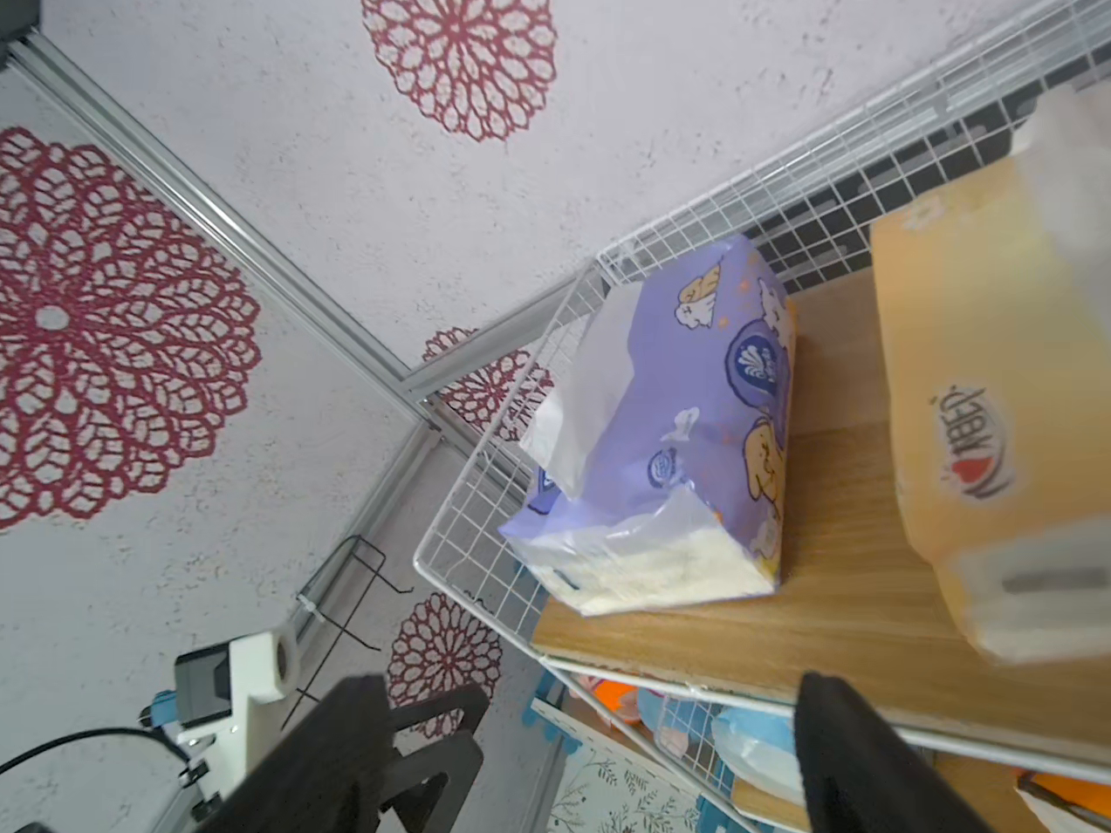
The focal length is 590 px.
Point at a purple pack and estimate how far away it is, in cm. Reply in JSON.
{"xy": [652, 515], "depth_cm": 18.9}
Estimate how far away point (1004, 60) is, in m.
0.33
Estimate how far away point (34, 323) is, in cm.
57.7
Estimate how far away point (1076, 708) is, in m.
0.13
